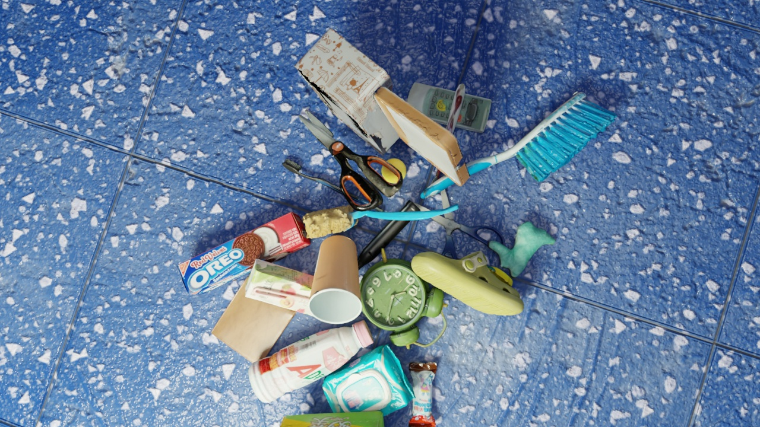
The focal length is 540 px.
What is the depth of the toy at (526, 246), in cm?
86.0
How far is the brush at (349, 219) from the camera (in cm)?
84.8
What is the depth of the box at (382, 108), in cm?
79.3
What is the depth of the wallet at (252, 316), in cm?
89.4
